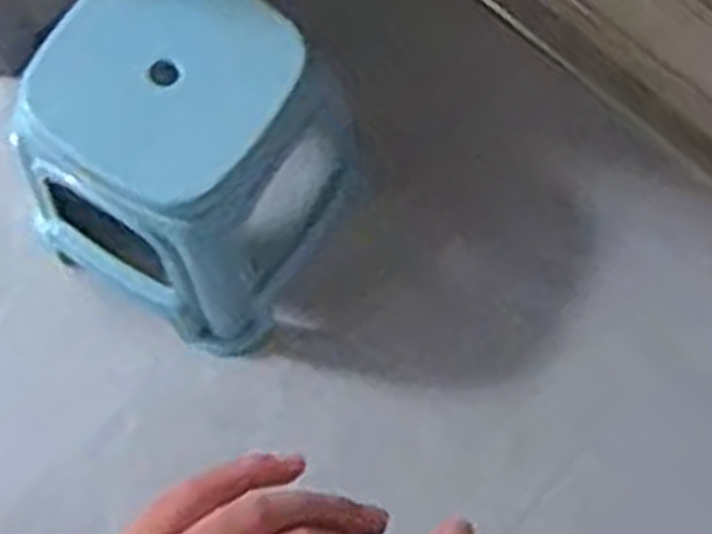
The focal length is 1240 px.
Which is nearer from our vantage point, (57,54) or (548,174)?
(57,54)

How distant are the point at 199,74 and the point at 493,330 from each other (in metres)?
0.482

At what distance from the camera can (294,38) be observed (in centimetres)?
122.1

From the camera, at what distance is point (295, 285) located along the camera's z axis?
148.3 cm

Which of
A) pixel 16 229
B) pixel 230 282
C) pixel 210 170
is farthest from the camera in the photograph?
pixel 16 229

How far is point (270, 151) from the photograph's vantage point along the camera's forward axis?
4.011 feet

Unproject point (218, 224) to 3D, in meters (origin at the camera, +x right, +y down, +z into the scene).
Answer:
(-0.136, -0.043, 1.238)

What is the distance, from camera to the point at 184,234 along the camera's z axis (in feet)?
4.018

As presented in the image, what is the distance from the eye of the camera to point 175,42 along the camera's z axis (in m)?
1.241

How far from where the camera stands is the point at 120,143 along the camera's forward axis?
4.097 feet

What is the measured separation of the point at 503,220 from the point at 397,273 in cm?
14.7

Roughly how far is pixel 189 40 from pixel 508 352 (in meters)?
0.530

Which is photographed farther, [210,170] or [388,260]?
[388,260]

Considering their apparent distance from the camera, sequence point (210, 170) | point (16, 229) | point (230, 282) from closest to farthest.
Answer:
point (210, 170) < point (230, 282) < point (16, 229)

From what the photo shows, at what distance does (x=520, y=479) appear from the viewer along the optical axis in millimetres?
1389

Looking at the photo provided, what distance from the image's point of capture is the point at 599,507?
1376 mm

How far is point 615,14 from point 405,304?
42.8cm

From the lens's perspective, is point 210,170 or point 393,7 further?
point 393,7

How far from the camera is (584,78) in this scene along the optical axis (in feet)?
4.891

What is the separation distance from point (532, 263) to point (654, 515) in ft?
1.070

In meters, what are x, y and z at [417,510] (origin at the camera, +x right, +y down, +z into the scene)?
(0.069, 0.269, 1.388)

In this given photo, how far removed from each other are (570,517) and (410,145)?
493mm

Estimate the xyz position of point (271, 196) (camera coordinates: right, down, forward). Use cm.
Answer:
(-8.8, -7.4, 129.5)
